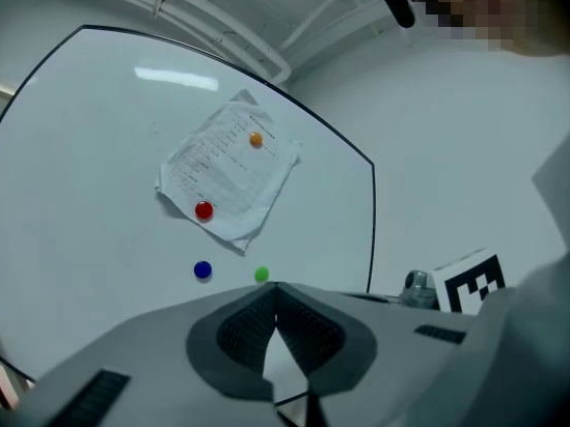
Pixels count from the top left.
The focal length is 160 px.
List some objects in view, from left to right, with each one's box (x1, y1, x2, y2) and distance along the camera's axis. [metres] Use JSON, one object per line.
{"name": "white paper sheet", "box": [156, 90, 301, 251], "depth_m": 0.306}
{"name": "blue round magnet", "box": [194, 261, 212, 279], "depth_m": 0.235}
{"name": "red round magnet", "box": [195, 201, 213, 220], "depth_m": 0.252}
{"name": "orange round magnet", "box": [249, 132, 263, 147], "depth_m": 0.325}
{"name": "green round magnet", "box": [254, 266, 269, 282], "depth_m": 0.294}

